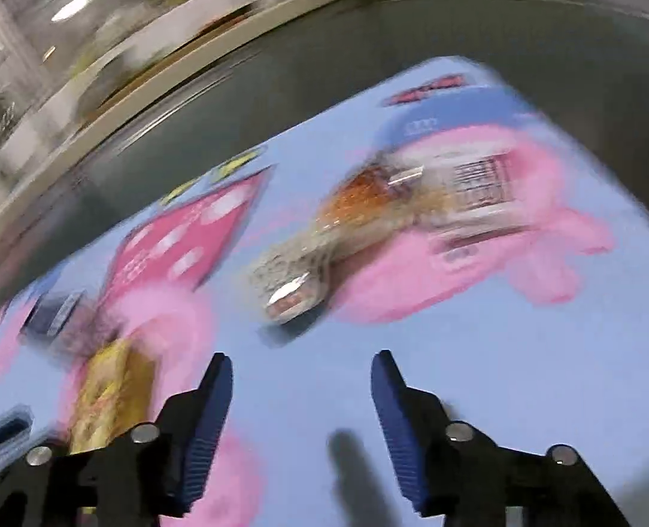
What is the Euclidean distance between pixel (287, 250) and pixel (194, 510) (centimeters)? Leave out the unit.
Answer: 17.4
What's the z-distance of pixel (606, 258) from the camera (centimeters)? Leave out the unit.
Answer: 15.2
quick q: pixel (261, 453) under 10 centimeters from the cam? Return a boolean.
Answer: False
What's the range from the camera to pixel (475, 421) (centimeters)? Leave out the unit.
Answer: 13.9
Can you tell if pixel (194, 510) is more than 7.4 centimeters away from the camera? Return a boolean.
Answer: True
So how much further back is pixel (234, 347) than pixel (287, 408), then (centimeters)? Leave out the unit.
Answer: 4.1
